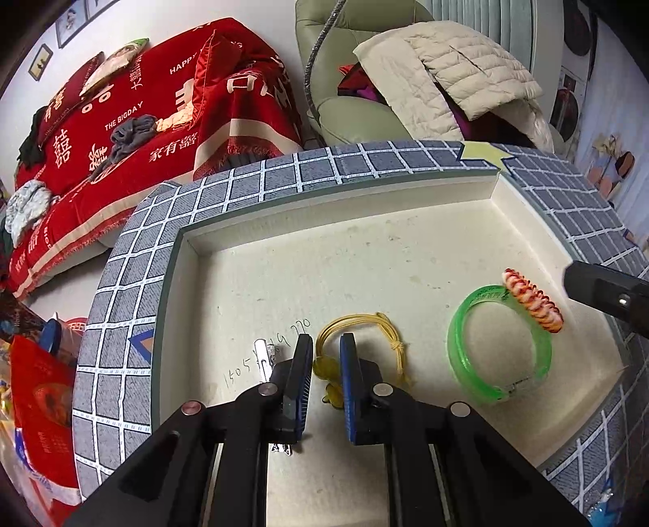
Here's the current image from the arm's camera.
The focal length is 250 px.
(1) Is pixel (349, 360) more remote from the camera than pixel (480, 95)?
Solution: No
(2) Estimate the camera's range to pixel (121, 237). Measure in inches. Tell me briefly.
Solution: Somewhere near 9.0 inches.
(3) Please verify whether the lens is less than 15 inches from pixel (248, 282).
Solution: Yes
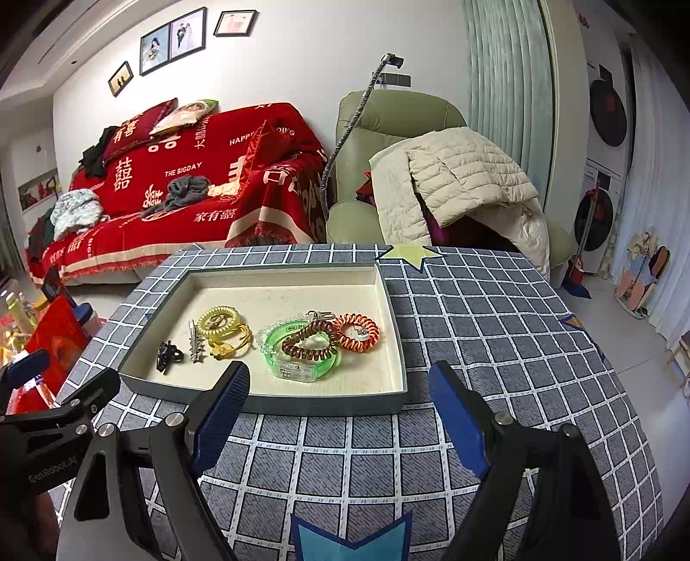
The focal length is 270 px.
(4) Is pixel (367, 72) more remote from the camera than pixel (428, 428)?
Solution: Yes
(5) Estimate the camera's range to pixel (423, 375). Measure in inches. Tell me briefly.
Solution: Somewhere near 9.6 inches.
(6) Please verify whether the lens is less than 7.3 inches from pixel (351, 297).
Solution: No
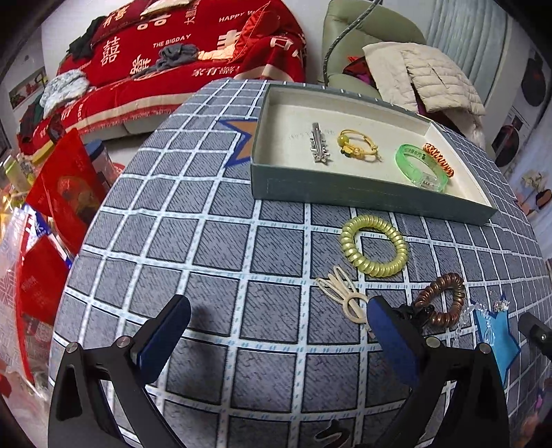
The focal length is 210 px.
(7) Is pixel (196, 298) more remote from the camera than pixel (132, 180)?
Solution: No
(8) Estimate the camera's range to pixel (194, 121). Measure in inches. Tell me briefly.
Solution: Somewhere near 9.3 inches.
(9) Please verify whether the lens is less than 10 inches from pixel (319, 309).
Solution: Yes
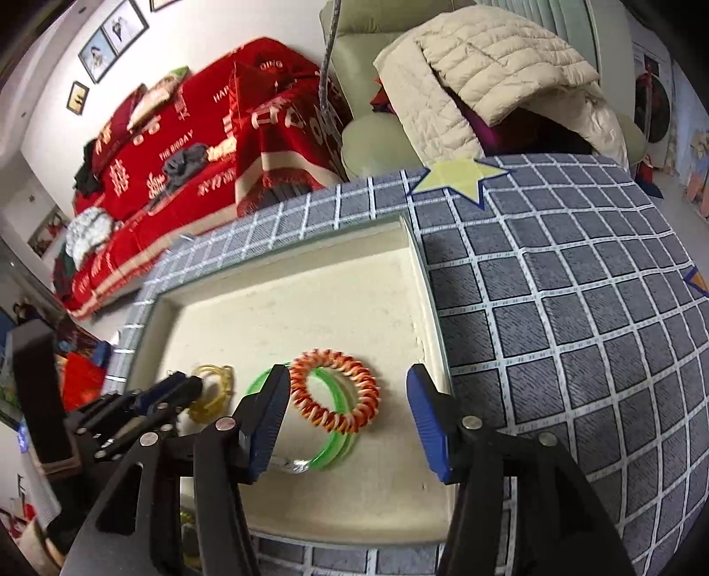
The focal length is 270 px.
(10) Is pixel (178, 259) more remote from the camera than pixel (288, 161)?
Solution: No
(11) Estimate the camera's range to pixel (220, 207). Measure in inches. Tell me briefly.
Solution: Somewhere near 34.3 inches.
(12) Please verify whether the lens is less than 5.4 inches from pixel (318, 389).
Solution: No
